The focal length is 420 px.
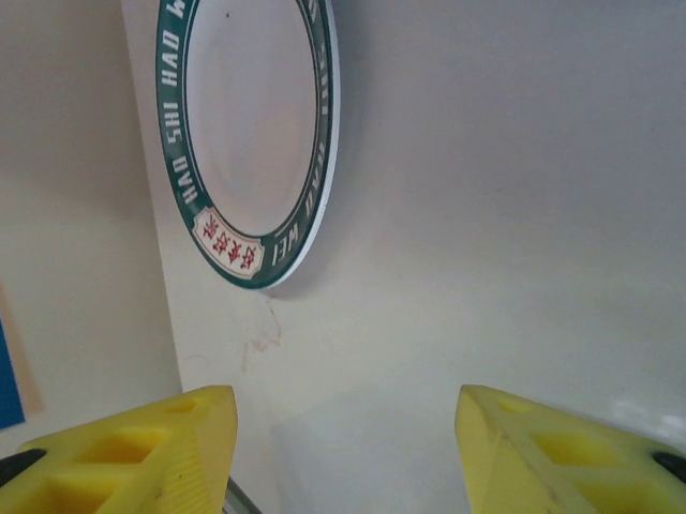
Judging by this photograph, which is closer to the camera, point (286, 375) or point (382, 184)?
point (382, 184)

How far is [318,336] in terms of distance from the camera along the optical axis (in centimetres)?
20.7

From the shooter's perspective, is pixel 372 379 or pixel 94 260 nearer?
pixel 372 379

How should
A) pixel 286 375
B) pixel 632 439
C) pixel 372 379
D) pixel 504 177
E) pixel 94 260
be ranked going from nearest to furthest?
1. pixel 632 439
2. pixel 504 177
3. pixel 372 379
4. pixel 286 375
5. pixel 94 260

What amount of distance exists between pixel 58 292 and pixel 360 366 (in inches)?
13.67

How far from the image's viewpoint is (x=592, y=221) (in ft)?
0.339

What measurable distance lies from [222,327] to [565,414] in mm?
259

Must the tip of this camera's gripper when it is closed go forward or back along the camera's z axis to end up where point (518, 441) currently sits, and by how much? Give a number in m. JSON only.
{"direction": "back", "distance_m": 0.027}

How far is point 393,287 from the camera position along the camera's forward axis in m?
0.161

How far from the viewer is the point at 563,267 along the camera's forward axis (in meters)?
0.111

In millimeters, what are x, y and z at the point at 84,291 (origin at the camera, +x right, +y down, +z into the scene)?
(-251, 34, 409)

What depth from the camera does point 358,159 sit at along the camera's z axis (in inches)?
6.41

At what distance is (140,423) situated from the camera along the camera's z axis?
0.237 feet

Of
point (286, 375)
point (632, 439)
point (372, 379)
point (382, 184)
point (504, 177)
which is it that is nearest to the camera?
point (632, 439)

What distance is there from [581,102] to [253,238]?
6.56 inches

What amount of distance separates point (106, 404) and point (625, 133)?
1.606 ft

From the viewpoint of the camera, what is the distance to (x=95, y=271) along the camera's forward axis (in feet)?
1.358

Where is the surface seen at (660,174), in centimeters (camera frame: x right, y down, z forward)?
(7.0, -1.8, 9.1)

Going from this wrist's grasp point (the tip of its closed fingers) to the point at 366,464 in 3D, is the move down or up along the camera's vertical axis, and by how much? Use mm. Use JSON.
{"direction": "down", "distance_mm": 63}

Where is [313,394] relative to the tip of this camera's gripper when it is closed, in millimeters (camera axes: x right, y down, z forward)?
(-16, 38, 126)

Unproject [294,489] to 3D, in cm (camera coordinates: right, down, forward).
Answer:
(-2.9, 14.4, 25.8)

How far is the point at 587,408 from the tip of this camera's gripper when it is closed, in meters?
0.068

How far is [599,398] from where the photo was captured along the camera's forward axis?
0.109 meters

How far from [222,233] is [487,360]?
0.171 metres

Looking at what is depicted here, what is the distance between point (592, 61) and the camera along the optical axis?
0.318 ft

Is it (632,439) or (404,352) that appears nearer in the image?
(632,439)

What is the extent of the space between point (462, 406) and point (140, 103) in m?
0.366
